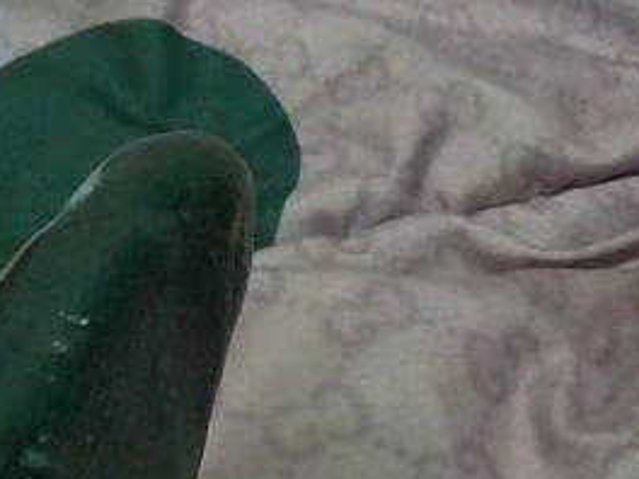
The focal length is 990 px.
Prompt: I'd like to know which is nearer the camera: the point at (432, 330) or the point at (76, 52).
Response: Should be the point at (432, 330).

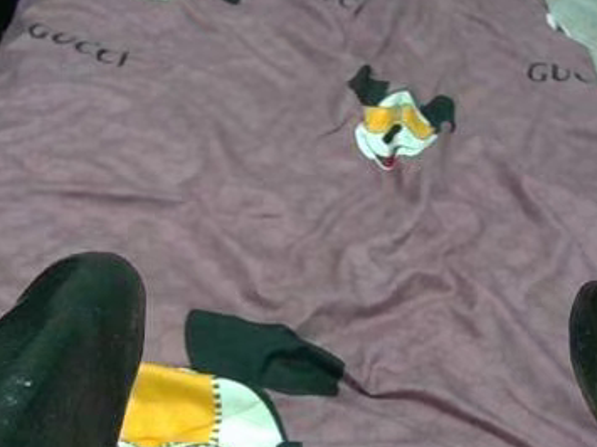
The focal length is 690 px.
Prompt: I'd like to know which is nearer the camera: the point at (577, 22) or the point at (532, 63).
Response: Should be the point at (532, 63).

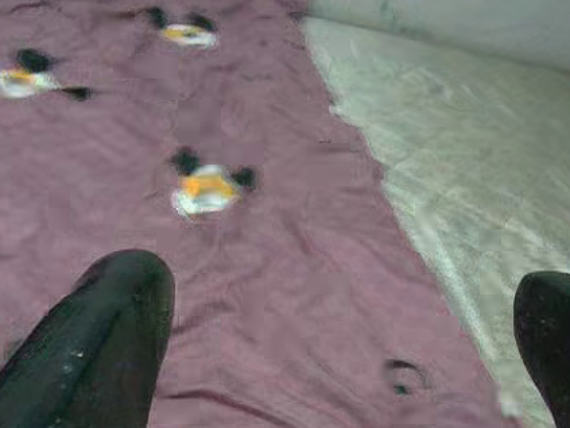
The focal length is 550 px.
Prompt: I'd like to know which is nearer the camera: the point at (204, 189) or the point at (492, 178).
Response: Should be the point at (204, 189).

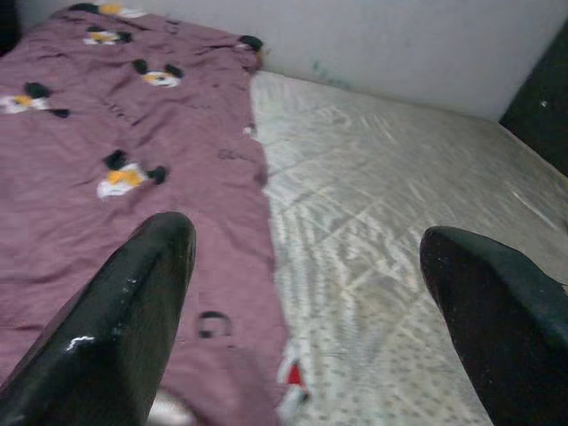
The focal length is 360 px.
Prompt: I'd like to know which is nearer the camera: the point at (383, 378) or the point at (253, 117).
Response: Should be the point at (383, 378).

